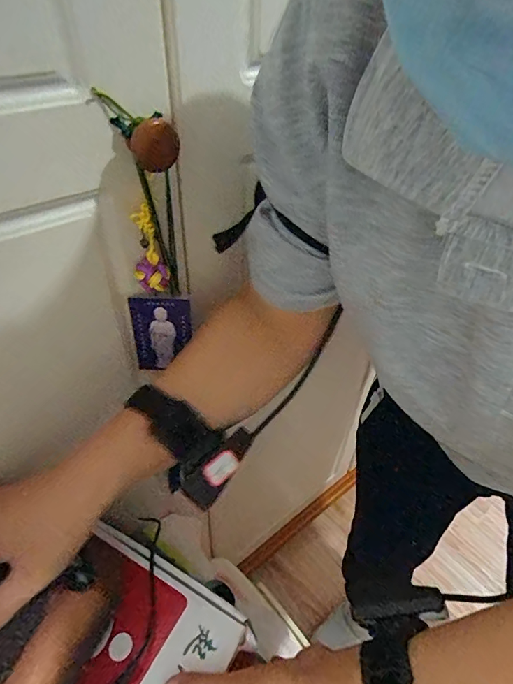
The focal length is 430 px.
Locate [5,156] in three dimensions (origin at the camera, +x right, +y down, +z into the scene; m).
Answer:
(-0.167, -0.124, 0.289)

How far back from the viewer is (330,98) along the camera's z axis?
0.212 m

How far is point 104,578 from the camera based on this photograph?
35.0 cm

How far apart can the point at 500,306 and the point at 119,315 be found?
30.1 centimetres

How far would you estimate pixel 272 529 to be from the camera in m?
1.023

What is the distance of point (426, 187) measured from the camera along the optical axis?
180 millimetres

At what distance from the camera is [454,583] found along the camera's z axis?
1116 millimetres

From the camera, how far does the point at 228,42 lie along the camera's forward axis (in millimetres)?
309

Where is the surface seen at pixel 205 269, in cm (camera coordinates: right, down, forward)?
(-4.8, -6.9, 40.9)

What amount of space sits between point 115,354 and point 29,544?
0.164 meters

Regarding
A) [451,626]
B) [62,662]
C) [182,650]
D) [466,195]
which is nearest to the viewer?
[466,195]

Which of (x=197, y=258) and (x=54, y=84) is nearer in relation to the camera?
(x=54, y=84)

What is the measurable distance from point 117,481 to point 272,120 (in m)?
0.267

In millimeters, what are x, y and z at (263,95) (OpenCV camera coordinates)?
(4, -147, 256)

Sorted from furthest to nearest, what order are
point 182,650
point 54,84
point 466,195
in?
point 182,650 → point 54,84 → point 466,195

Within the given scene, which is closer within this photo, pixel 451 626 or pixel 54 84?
pixel 54 84

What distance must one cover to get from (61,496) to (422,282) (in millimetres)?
282

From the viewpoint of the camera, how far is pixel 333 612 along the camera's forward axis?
3.283 feet

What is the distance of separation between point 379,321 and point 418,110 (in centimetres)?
13.0

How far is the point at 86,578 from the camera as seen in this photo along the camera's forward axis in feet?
1.120

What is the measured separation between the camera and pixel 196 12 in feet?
0.931

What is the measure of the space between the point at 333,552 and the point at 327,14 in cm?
115.8

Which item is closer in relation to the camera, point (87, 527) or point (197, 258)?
point (87, 527)
